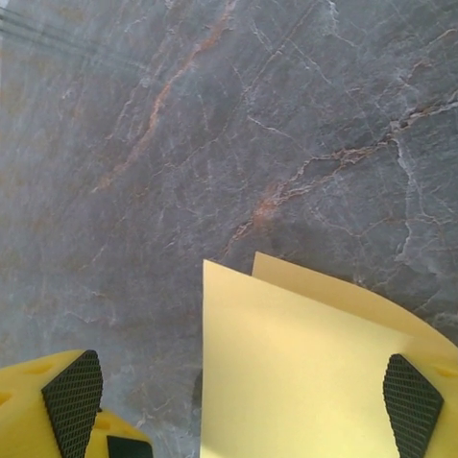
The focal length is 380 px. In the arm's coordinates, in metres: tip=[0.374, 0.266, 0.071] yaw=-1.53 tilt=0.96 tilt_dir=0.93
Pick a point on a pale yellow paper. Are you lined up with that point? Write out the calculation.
Pale yellow paper: at (294, 365)
Going straight down, the gripper lands at: (351, 339)
Error right in the image ~ -0.025 m
Error up in the image ~ -0.013 m
Image right, in the arm's axes = (cos(yaw), sin(yaw)) = (cos(-1.53), sin(-1.53)) = (0.041, -0.999)
Image up, in the arm's axes = (-sin(yaw), cos(yaw)) = (0.999, 0.041)
Move = error right * image right + error up * image up = -0.025 * (0.041, -0.999) + (-0.013) * (0.999, 0.041) = (-0.014, 0.024) m
Target = tip + move = (0.374, 0.266) + (-0.014, 0.024) = (0.360, 0.290) m
Distance to move = sqrt((-0.014)**2 + 0.024**2) = 0.028 m
Lined up (within 0.02 m)? 0.028 >= 0.02, so no
